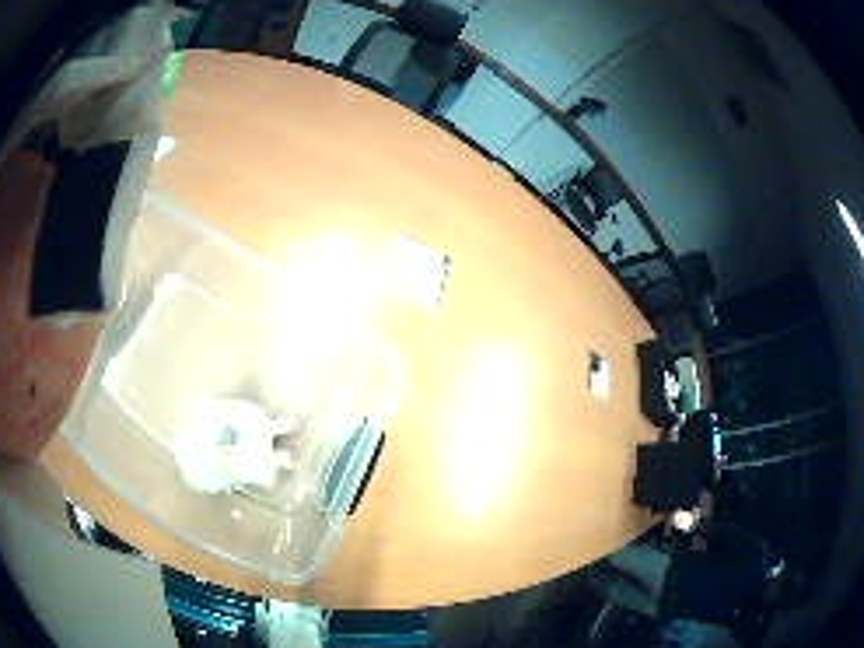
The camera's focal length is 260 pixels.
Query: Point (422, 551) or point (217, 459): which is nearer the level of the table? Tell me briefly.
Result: Point (422, 551) is lower.
